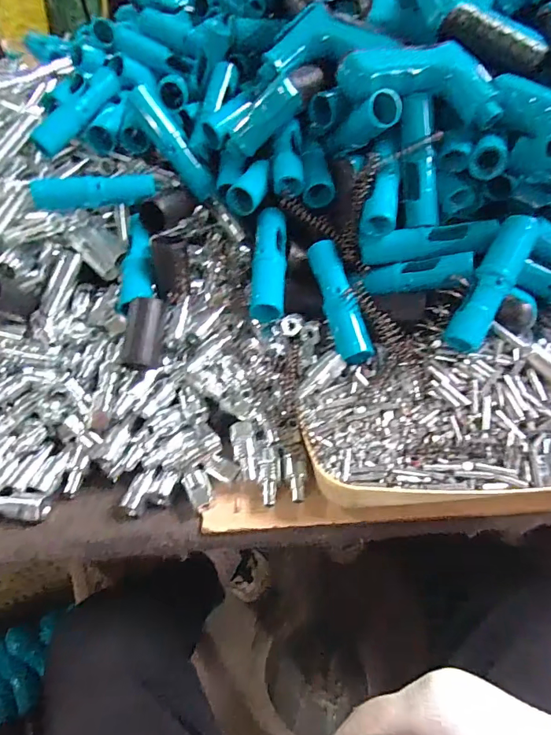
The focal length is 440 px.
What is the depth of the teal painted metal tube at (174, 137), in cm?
47.0
